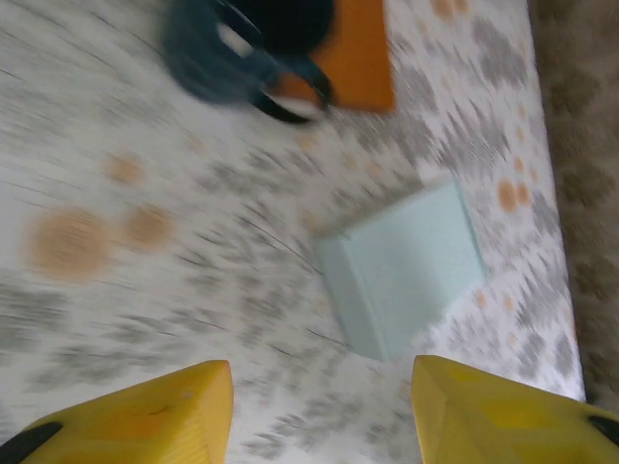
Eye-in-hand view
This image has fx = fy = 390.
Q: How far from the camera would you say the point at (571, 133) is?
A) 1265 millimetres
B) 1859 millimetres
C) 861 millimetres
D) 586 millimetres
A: D
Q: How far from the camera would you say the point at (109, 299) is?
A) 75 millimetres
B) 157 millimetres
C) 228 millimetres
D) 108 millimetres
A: C
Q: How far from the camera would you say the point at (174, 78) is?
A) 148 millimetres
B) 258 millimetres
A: B
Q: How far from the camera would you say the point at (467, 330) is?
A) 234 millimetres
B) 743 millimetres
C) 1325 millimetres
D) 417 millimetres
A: D
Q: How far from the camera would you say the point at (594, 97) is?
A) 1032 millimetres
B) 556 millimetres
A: B
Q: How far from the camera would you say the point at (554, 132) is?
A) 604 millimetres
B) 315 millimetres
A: A
